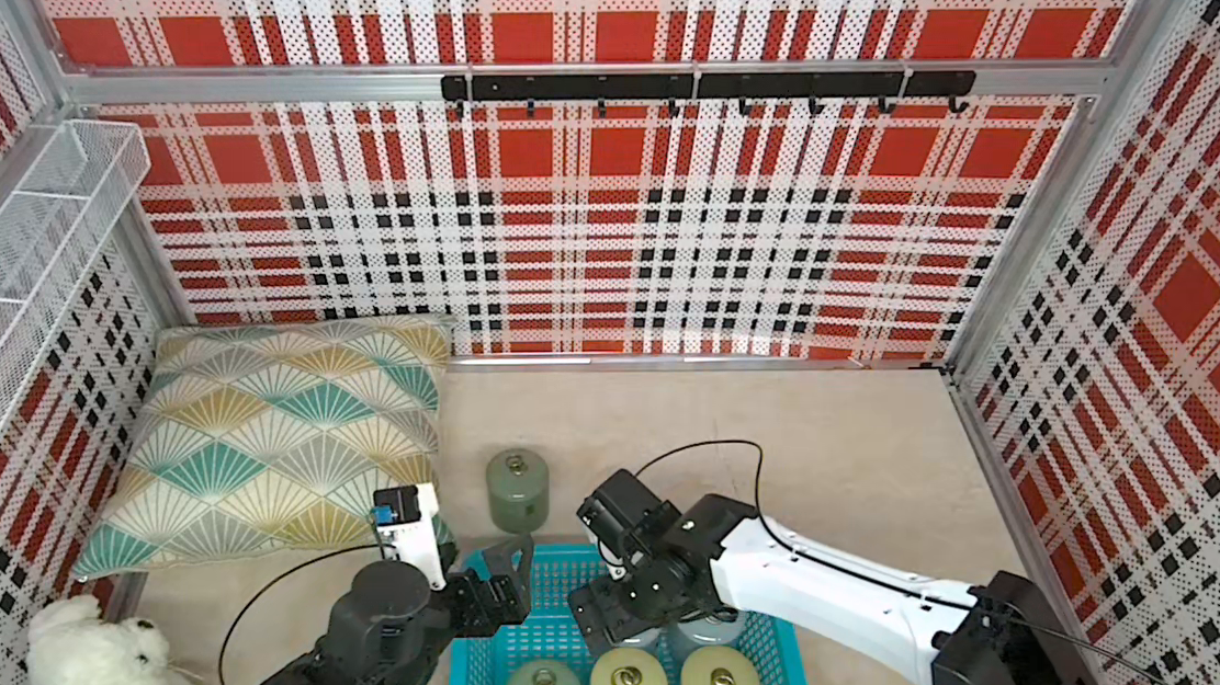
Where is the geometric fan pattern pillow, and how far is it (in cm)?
(258, 442), 93.4 cm
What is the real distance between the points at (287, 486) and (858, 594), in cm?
63.1
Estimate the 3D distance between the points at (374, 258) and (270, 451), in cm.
36.1
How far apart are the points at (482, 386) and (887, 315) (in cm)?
63.1
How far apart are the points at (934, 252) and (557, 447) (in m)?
0.601
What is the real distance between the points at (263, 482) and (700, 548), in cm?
53.3
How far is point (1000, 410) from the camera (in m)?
1.196
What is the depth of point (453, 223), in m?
1.105
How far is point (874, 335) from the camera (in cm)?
125.2
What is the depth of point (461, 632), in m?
0.698
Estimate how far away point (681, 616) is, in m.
0.794
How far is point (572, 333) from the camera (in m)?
1.274
